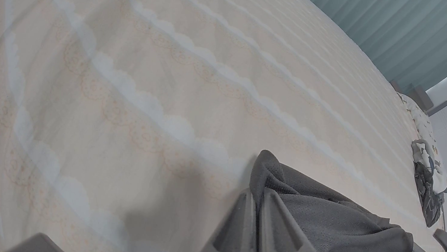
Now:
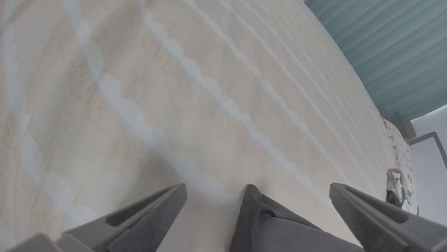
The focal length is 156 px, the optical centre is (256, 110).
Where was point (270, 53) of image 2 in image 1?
[266, 28]
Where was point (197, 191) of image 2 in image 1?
[196, 156]
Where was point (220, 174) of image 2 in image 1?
[222, 138]
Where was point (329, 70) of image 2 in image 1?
[332, 45]
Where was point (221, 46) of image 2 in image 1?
[213, 22]
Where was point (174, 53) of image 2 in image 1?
[165, 30]
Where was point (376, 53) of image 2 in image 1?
[378, 27]
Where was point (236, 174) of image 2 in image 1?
[241, 137]
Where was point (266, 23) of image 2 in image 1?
[257, 4]
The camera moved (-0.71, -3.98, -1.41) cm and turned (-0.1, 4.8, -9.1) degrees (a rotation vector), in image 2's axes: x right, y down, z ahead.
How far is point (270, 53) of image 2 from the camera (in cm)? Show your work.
In image 1: (266, 28)
Lens distortion: too large to triangulate
Depth ~ 26.9 cm
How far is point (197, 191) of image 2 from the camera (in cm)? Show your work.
In image 1: (196, 156)
Lens distortion: too large to triangulate
Depth ~ 10.9 cm
